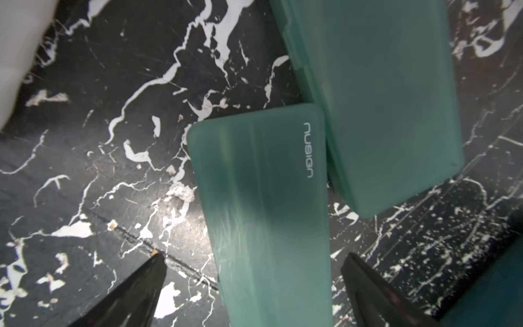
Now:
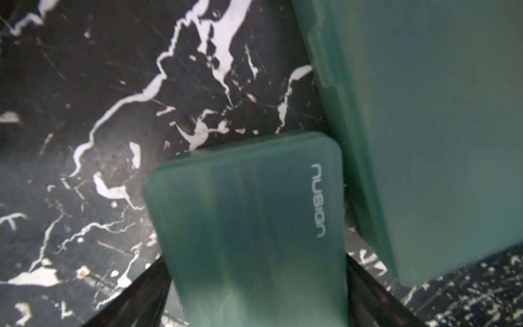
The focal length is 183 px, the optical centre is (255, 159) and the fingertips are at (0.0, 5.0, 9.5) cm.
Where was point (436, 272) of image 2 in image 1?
[384, 205]
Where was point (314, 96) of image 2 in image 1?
[291, 78]
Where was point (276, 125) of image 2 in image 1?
[264, 101]
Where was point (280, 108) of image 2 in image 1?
[266, 88]
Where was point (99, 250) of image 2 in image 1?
[126, 205]
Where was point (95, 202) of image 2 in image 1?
[124, 165]
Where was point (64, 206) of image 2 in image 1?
[100, 168]
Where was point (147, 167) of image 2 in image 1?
[165, 135]
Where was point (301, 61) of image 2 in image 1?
[281, 52]
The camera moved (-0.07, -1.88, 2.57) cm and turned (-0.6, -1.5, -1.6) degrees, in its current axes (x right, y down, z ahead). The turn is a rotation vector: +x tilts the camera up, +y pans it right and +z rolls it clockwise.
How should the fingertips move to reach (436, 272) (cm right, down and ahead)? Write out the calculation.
Match in image 1: (384, 205)
Lens distortion: small
Without the rotation = (384, 205) rotated by (0.6, 1.5, 1.6) degrees = (390, 208)
Parallax in y = 208 - 272 = -64 px
Pixels from centre = 208 - 159 = 49 px
Depth = (focal length * move down - pixels from centre * move ahead) / parallax = (183 * (-1.88) - 49 * 2.57) / (-64) = (-344.04 - 125.93) / (-64) = -469.97 / (-64) = 7.3 cm
Right of the camera ~ 7.3 cm
Down from the camera ~ 4.3 cm
From the fingertips = (right, down, depth) - fingertips = (7.3, 4.3, 7.3) - (0.0, 5.0, 9.5) = (7.3, -0.7, -2.2) cm
Would closing now pinch that exact spot? no
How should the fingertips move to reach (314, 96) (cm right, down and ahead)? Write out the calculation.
Match in image 1: (291, 78)
Lens distortion: small, but non-square pixels can throw off triangulation
Depth ~ 8.0 cm
Right of the camera = (x - centre x) * depth / focal length = (314 - 255) * 8.0 / 183 = 2.6 cm
Down from the camera = (y - centre y) * depth / focal length = (96 - 159) * 8.0 / 183 = -2.8 cm
From the fingertips = (right, down, depth) - fingertips = (2.6, -2.8, 8.0) - (0.0, 5.0, 9.5) = (2.6, -7.8, -1.5) cm
Would closing now pinch that exact spot? no
